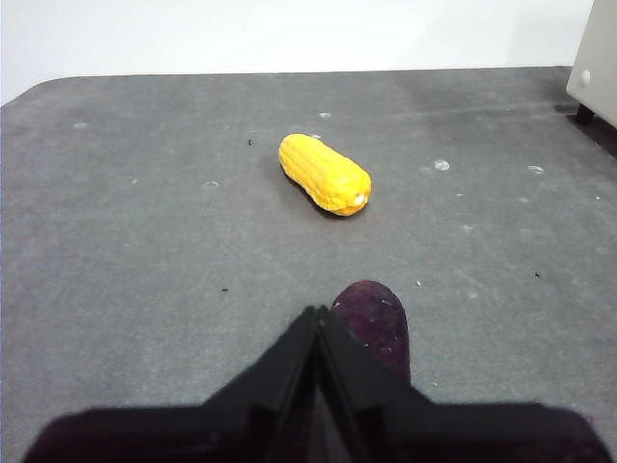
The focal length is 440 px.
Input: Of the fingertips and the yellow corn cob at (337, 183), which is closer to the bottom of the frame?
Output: the fingertips
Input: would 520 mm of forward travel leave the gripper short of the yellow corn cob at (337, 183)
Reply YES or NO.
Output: NO
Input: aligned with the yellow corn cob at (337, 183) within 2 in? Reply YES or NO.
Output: YES
